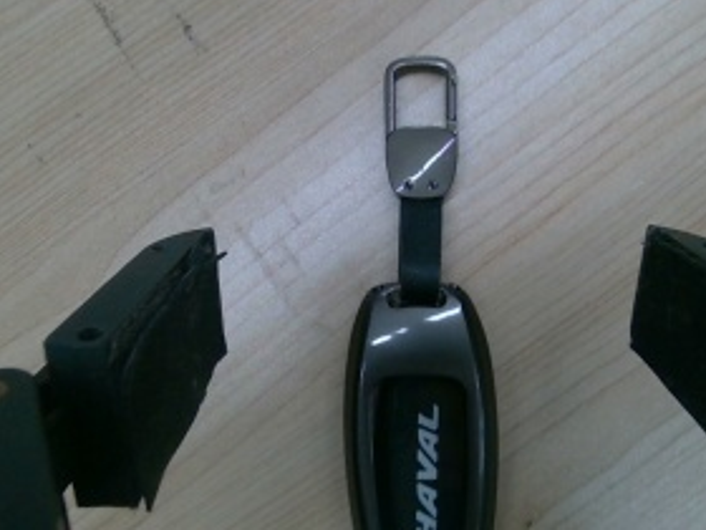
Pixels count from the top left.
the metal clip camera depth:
0.16 m
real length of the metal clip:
0.04 m
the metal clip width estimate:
0.02 m
